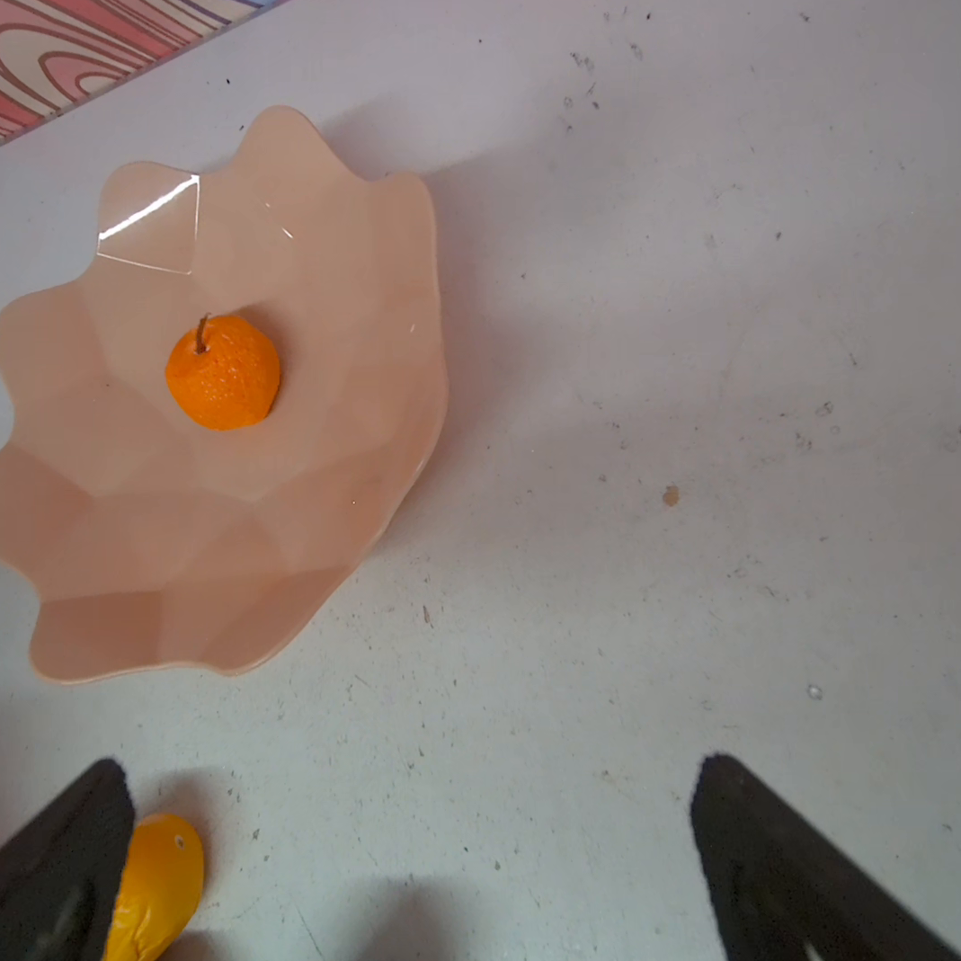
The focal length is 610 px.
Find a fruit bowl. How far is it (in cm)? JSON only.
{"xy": [182, 536], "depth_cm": 30.3}
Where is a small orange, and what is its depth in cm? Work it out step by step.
Pixel: (225, 368)
Edge pixels: (187, 415), (264, 335)
Apparent span = √((264 − 187)² + (415 − 335)²) = 111 px
Physical span ≈ 5.3 cm
Distance = focal length × physical span ÷ apparent span = 610 × 5.3 ÷ 111 = 29.1 cm
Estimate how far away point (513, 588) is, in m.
0.254
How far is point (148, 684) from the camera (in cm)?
30.3
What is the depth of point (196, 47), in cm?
45.7
